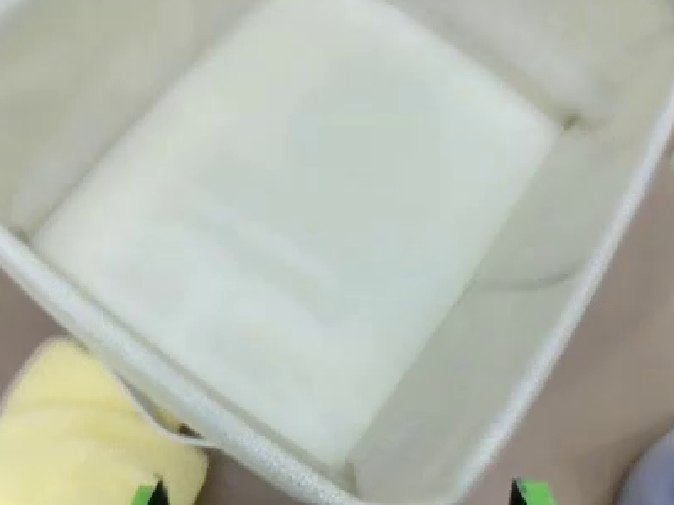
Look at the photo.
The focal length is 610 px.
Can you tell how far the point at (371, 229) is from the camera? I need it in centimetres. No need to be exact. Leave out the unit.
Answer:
32
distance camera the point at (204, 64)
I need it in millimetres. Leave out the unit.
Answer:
336
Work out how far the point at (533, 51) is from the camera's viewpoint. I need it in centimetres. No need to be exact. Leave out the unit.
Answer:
33
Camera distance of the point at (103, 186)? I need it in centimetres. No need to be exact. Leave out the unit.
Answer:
30
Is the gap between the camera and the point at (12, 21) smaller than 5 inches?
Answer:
nope
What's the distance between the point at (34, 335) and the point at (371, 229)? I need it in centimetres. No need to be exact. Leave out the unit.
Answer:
18
